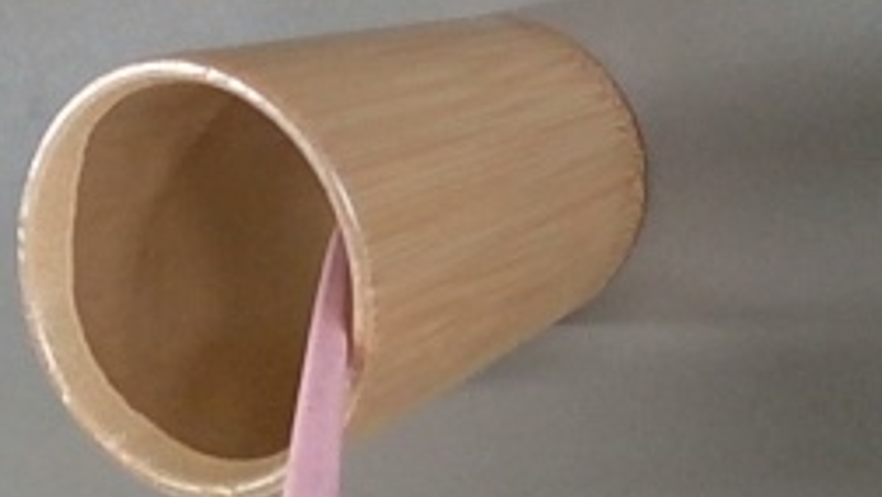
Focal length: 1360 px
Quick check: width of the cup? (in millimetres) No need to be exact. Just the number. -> 71
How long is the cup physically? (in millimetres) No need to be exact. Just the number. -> 141
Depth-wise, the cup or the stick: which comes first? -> stick
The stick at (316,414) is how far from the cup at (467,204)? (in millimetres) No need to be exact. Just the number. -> 81
